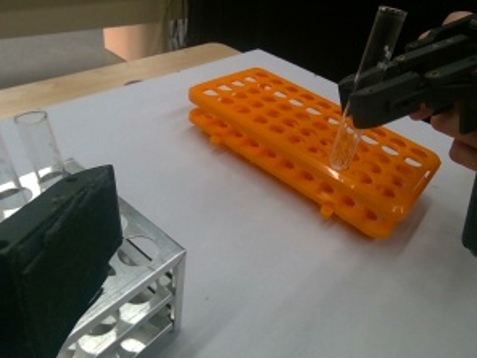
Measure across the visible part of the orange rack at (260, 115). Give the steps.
True size ≈ 24.0 cm
Edges: (190, 90), (413, 202)
Size in the image = √((413 − 190)² + (202 − 90)²) = 250 px
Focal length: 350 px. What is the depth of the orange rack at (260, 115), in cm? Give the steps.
Depth = focal length × true size ÷ size in the image = 350 × 24.0 ÷ 250 = 33.6 cm
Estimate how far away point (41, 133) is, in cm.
17.7
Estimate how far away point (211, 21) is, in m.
1.423
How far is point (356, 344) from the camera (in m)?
0.229
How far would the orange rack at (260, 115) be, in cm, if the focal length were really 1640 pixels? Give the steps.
Depth = focal length × true size ÷ size in the image = 1640 × 24.0 ÷ 250 = 157.4 cm
